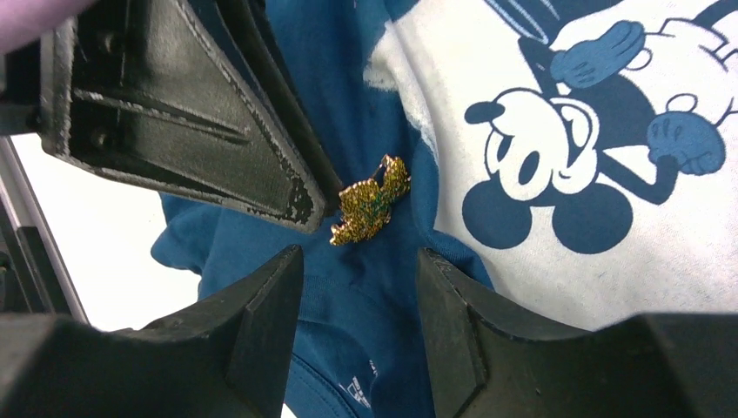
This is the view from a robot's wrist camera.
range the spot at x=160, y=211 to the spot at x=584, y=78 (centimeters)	25.4
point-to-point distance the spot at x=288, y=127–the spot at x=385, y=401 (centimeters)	11.7
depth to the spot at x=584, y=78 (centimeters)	14.1
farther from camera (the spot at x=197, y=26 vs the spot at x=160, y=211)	spot at x=160, y=211
